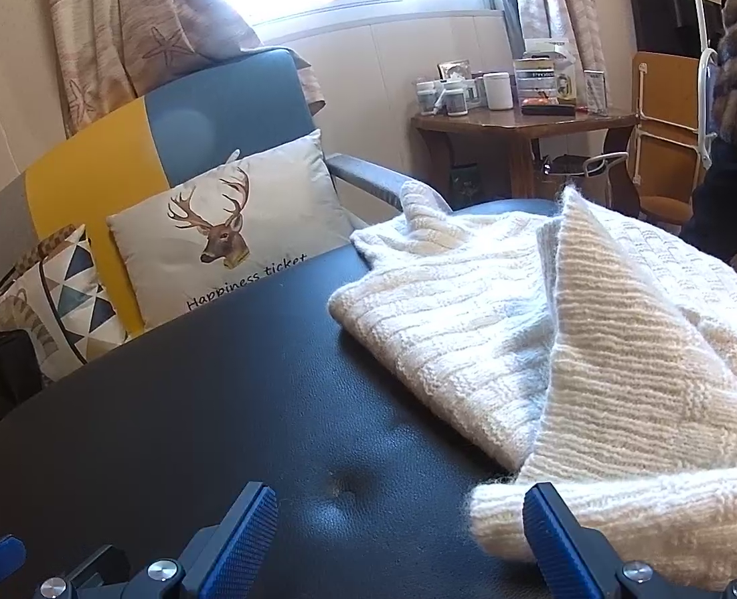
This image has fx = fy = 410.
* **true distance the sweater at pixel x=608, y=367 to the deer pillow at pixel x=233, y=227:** 80.9 centimeters
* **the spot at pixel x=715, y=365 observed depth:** 13.7 centimeters
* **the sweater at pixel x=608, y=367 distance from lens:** 16.9 centimeters
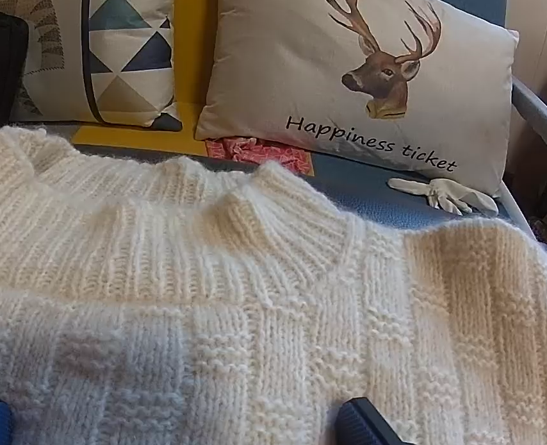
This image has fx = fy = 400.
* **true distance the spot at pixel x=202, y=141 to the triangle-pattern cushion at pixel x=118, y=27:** 22.4 centimeters
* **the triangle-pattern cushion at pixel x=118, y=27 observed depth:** 50.8 centimeters
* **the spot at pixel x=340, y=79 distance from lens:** 54.0 centimeters
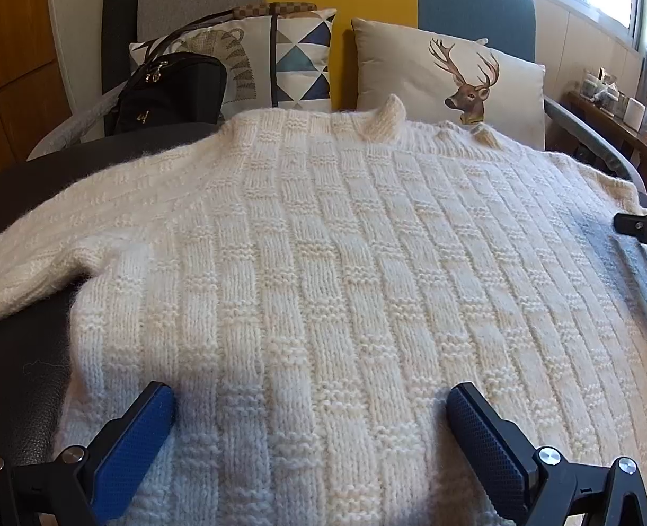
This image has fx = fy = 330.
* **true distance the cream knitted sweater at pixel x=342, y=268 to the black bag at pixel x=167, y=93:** 62.3 centimeters
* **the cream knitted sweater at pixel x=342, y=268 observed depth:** 14.8 centimeters
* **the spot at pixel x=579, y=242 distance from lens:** 18.7 centimeters
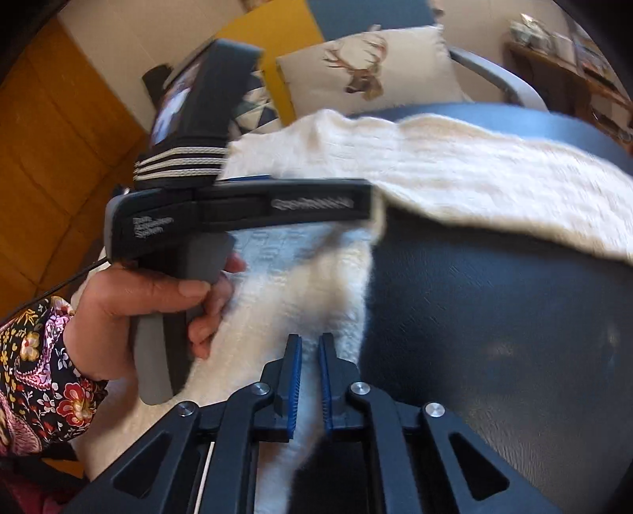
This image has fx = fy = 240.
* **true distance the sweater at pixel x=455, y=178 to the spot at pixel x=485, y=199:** 2.9 centimeters
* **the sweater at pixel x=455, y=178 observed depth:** 13.8 centimeters
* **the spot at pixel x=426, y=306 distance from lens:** 11.4 centimeters
